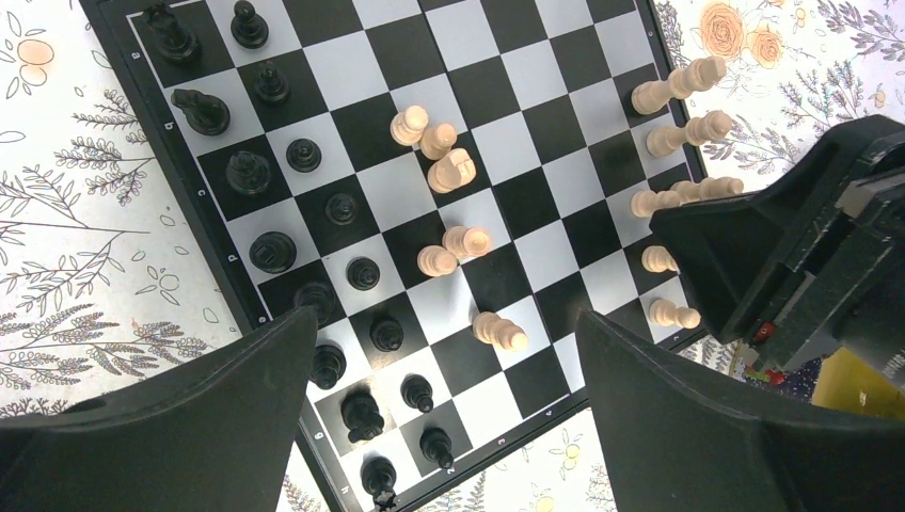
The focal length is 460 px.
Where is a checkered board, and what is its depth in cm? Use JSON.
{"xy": [523, 69], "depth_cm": 24.9}
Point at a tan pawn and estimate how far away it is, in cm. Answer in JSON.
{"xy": [410, 122], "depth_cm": 20.5}
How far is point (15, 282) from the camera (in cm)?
19.9
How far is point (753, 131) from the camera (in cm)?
32.0
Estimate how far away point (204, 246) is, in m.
0.206
